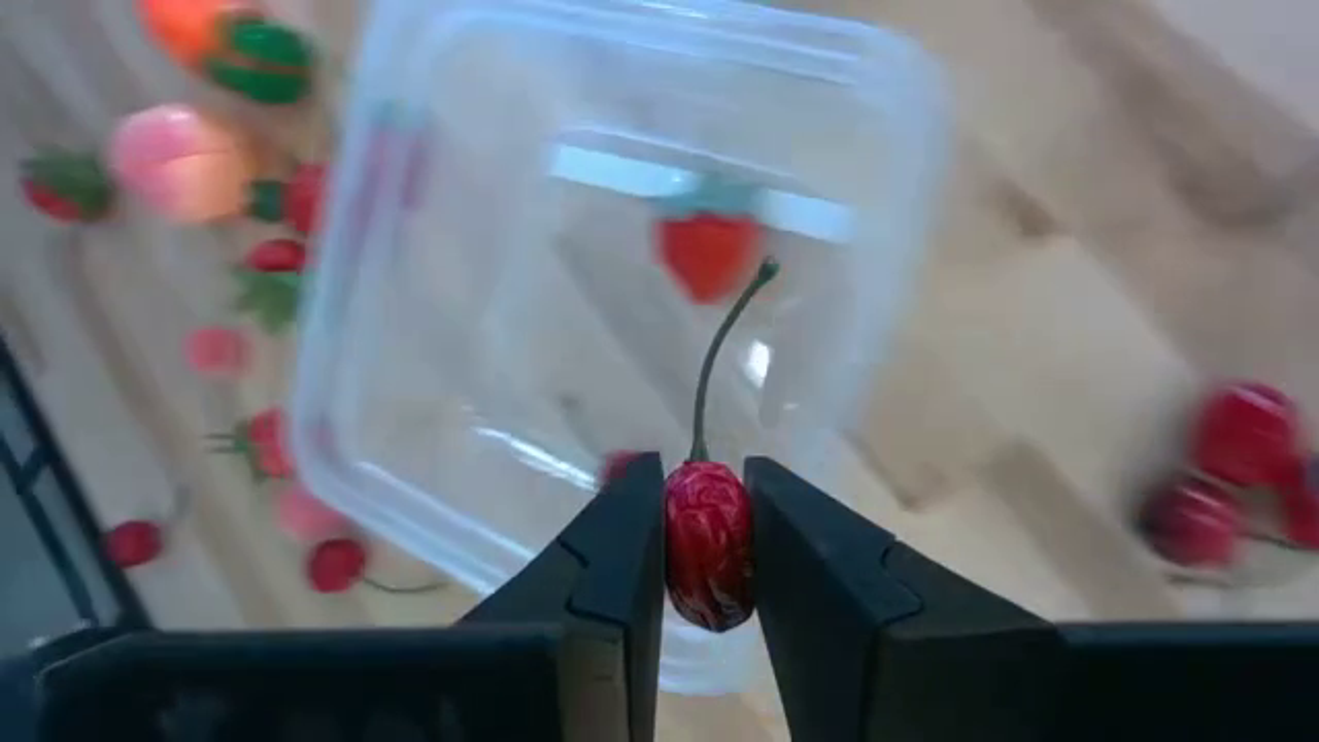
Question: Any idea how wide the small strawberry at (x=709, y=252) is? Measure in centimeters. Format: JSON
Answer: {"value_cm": 3}

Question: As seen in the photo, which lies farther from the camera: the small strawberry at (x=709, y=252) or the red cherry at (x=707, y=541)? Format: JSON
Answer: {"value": "small strawberry"}

